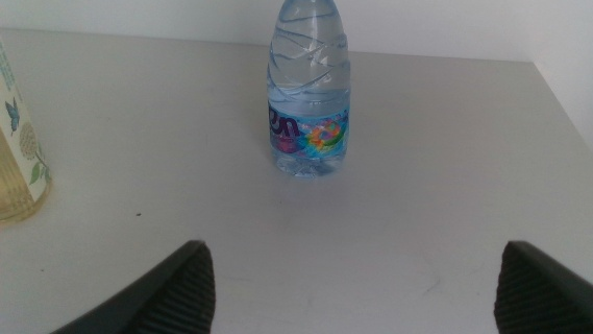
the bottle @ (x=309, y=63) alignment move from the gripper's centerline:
left: 24 millimeters, then up: 13 millimeters
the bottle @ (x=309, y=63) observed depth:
336 millimeters
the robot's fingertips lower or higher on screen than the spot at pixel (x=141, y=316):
higher
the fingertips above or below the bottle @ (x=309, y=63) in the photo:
below
